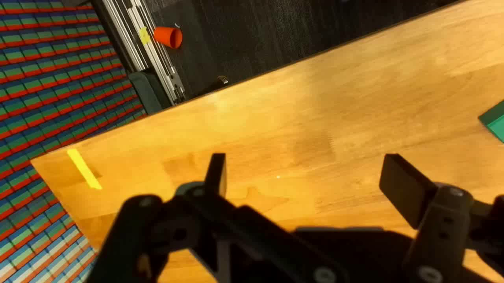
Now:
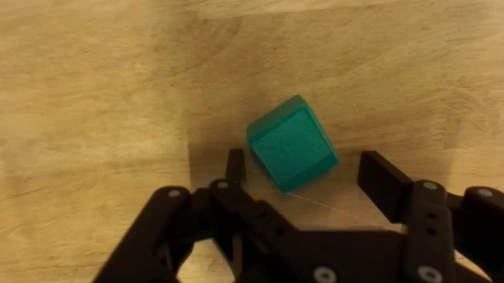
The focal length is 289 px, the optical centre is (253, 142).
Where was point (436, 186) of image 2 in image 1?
on the gripper
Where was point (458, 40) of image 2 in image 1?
out of view
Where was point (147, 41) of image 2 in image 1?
[423, 91]
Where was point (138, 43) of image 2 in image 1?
[419, 93]
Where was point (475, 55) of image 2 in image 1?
out of view
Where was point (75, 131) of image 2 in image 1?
[387, 134]
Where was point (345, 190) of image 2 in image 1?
out of view
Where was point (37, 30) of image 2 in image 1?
[372, 97]
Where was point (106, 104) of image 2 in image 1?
[403, 120]
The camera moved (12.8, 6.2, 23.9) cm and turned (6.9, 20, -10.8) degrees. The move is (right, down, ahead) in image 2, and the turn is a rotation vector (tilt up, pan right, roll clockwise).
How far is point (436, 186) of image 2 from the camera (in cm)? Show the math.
In image 1: it moves with the camera, so can't triangulate
Depth ≈ 12.1 cm
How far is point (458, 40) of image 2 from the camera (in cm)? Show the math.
In image 1: out of view, so can't triangulate
Depth ≈ 14.6 cm
